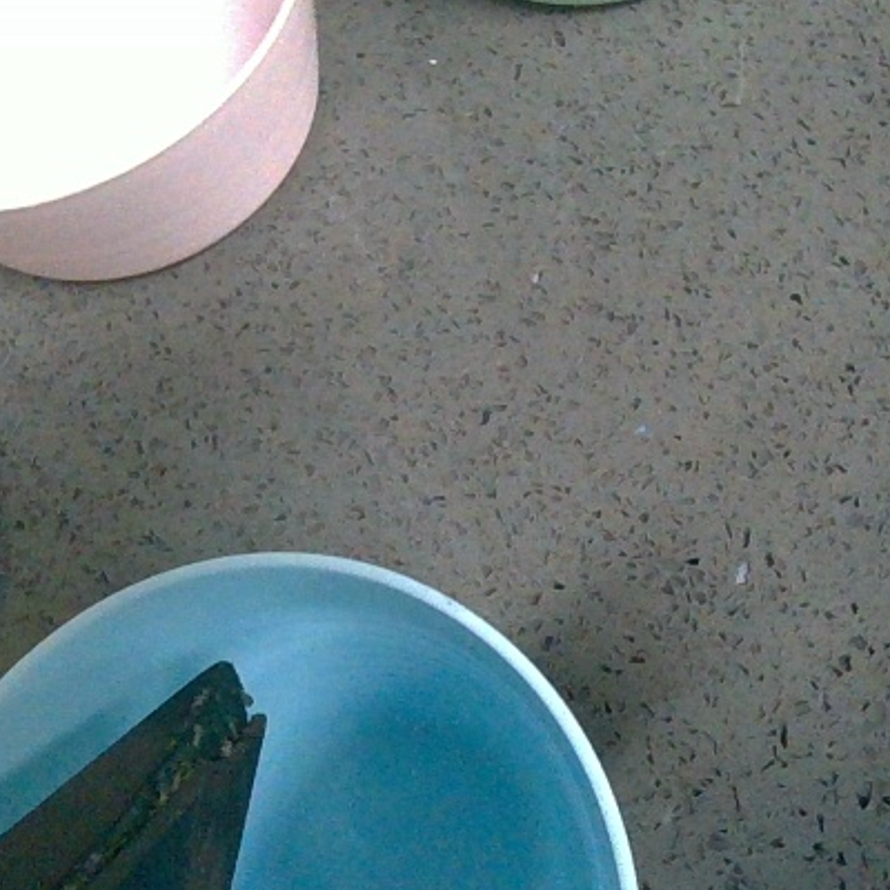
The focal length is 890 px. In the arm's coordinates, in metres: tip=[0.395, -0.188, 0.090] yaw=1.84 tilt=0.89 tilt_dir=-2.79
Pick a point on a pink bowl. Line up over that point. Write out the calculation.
Pink bowl: at (78, 110)
Spot straight below the gripper: (598, 733)
Offset right in the image ≈ -0.122 m
Offset up in the image ≈ 0.144 m
Image right, in the arm's axes = (cos(yaw), sin(yaw)) = (cos(1.84), sin(1.84)) = (-0.266, 0.964)
Image up, in the arm's axes = (-sin(yaw), cos(yaw)) = (-0.964, -0.266)
Move = offset right * image right + offset up * image up = -0.122 * (-0.266, 0.964) + 0.144 * (-0.964, -0.266) = (-0.106, -0.156) m
New position = tip + move = (0.395, -0.188) + (-0.106, -0.156) = (0.289, -0.344) m
Distance to move = sqrt((-0.106)^2 + (-0.156)^2) = 0.189 m
Already lined up (within 0.02 m)? 0.189 >= 0.02, so no
